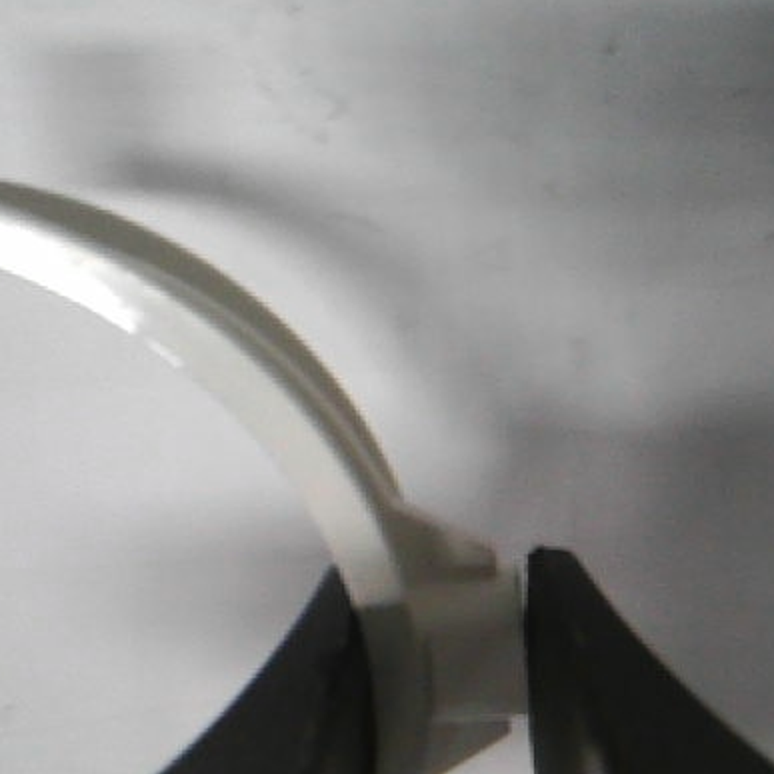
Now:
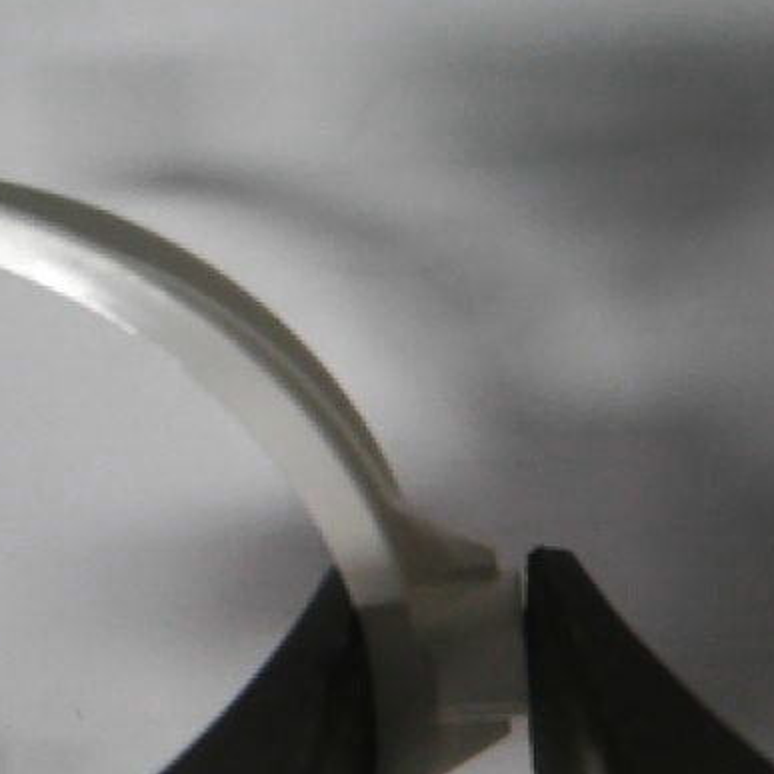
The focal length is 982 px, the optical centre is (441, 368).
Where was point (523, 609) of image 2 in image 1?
on the gripper
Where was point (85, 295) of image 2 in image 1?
moved
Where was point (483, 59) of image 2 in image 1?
out of view
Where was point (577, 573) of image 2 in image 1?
on the gripper
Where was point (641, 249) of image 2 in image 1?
out of view
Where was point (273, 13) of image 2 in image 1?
out of view
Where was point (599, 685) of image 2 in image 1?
on the gripper
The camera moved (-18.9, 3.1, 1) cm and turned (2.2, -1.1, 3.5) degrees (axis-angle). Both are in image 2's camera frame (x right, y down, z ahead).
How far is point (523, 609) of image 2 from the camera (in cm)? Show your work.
Same point in image 1: it moves with the camera, so can't triangulate
Estimated depth ≈ 11.1 cm
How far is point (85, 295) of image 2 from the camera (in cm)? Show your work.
Same point in image 1: it moved, so can't triangulate
Estimated depth ≈ 9.7 cm
